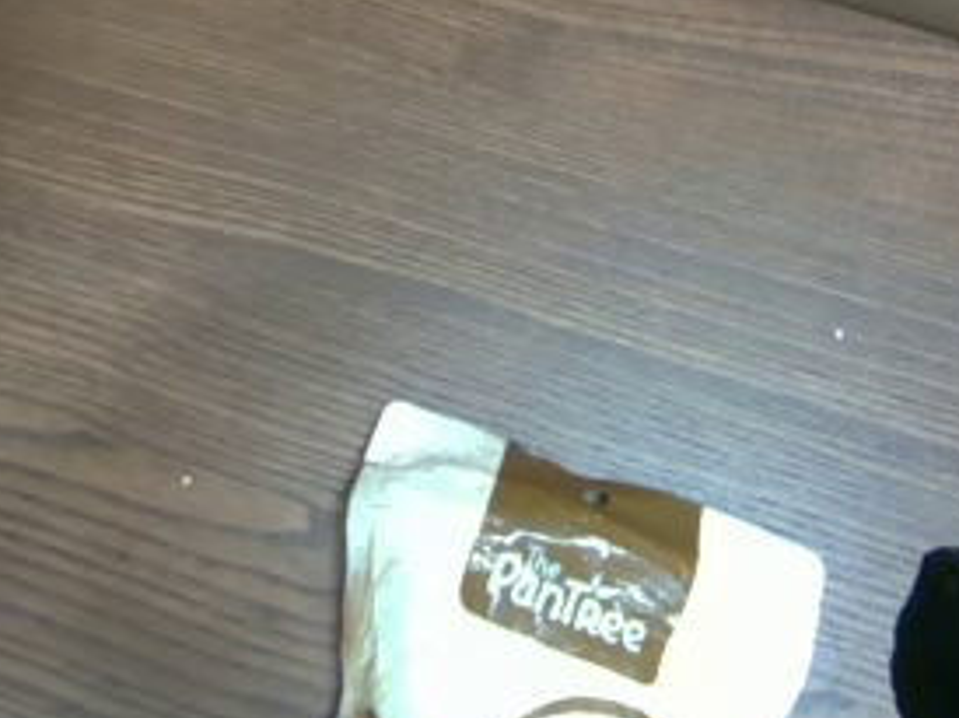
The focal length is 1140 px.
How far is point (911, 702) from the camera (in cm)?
9.4
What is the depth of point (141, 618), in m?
0.377
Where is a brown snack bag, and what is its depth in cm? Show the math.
Position in the image: (582, 618)
Edges: (344, 613), (801, 678)
Size in pixels = sqrt((801 - 344)^2 + (678 - 613)^2) = 462 px
Actual size: about 14.8 cm
Distance = focal length * actual size / size in pixels = 1140 * 14.8 / 462 = 36.5 cm
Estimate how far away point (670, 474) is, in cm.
39.6
